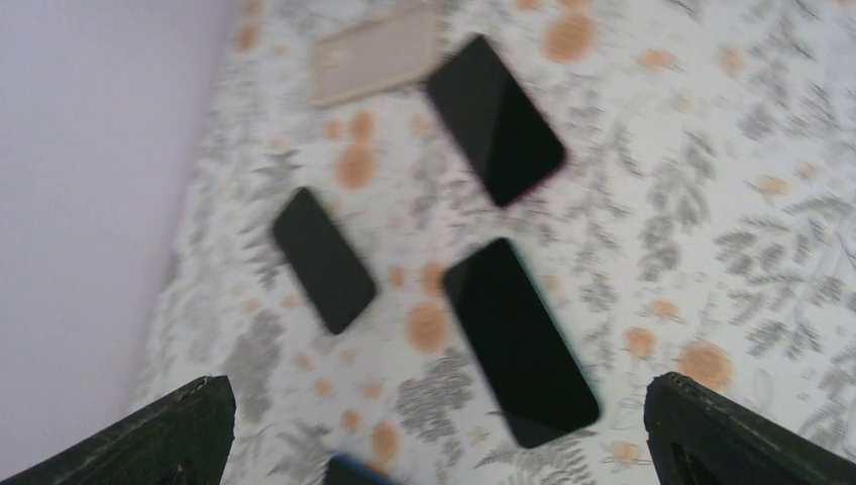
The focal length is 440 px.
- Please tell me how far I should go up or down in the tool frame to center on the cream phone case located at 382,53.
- 58 mm up.
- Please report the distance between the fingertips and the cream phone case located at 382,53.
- 407 mm.
